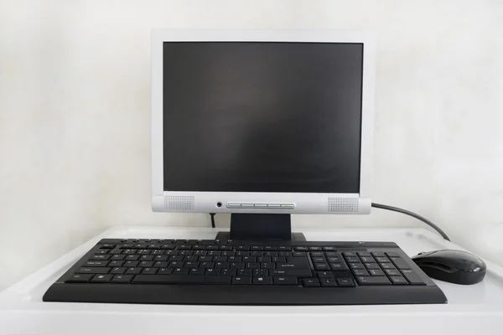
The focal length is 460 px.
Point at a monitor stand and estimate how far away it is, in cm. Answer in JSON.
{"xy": [261, 228], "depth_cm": 71.9}
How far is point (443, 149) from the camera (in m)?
0.851
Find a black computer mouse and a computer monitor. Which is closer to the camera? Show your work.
Black computer mouse: pixel (452, 266), depth ~ 59.1 cm
Computer monitor: pixel (261, 123), depth ~ 69.7 cm
Compare the depths: 59.1 < 69.7
Closer: black computer mouse
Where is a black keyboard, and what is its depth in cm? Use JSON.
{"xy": [245, 272], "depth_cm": 56.3}
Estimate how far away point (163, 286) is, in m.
0.536
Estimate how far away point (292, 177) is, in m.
0.696
